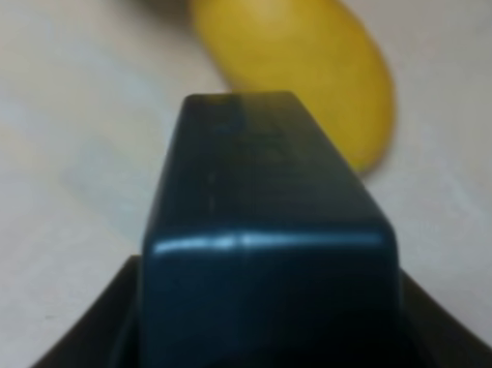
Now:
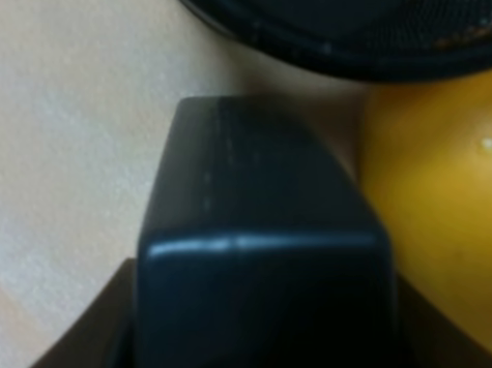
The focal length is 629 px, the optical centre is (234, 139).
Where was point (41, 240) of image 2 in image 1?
[31, 92]
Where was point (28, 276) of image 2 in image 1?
[25, 116]
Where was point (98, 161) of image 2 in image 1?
[61, 40]
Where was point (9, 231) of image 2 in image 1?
[11, 88]
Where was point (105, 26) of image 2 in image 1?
out of view
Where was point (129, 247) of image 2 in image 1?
[86, 92]
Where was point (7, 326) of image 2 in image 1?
[15, 148]
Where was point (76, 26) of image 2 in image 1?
out of view
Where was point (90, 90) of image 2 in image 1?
out of view
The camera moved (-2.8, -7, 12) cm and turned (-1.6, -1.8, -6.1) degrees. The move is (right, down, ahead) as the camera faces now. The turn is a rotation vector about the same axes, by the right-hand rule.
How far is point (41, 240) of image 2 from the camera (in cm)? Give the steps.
In image 1: (31, 92)
Lens distortion: small
With the camera's turn undone = (31, 92) rotated by (1.6, 1.8, 6.1) degrees = (59, 55)
Disparity in y = 55 - 240 = -185 px
Pixels from centre = 55 - 139 = -84 px
Depth = (focal length · move down - pixels from centre · move ahead) / disparity = (629 · (-7) - (-84) · 12) / (-185) = (-4403 - (-1008)) / (-185) = -3395 / (-185) = 18.4 cm
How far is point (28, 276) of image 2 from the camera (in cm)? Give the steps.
In image 1: (25, 116)
Lens distortion: small
With the camera's turn undone = (25, 116) rotated by (1.6, 1.8, 6.1) degrees = (51, 78)
Disparity in y = 78 - 276 = -198 px
Pixels from centre = 78 - 139 = -61 px
Depth = (focal length · move down - pixels from centre · move ahead) / disparity = (629 · (-7) - (-61) · 12) / (-198) = (-4403 - (-732)) / (-198) = -3671 / (-198) = 18.5 cm
